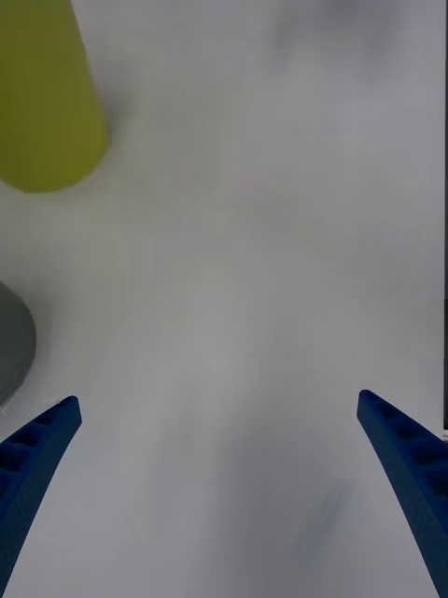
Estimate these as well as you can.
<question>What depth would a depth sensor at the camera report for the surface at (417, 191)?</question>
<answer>448 millimetres.</answer>
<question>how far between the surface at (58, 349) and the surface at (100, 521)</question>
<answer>Roughly 175 millimetres in a straight line.</answer>
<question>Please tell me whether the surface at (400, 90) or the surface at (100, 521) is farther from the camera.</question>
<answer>The surface at (400, 90) is farther.</answer>
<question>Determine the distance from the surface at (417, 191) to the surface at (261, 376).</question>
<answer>Around 300 millimetres, point to point.</answer>
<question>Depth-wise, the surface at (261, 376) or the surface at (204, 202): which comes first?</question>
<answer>The surface at (261, 376) is closest.</answer>
